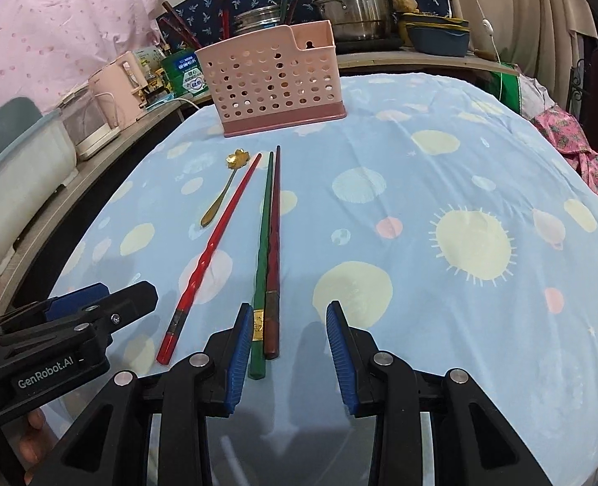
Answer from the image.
Comparing the point at x=159, y=343 and the point at x=293, y=119, the more distant object is the point at x=293, y=119.
Comparing the green chopstick @ x=262, y=259 and the point at x=131, y=92, the more distant object is the point at x=131, y=92.
Comparing the point at x=492, y=191 and the point at x=406, y=50, the more distant object is the point at x=406, y=50.
Comparing the point at x=358, y=147 and the point at x=467, y=294, the more distant object is the point at x=358, y=147.
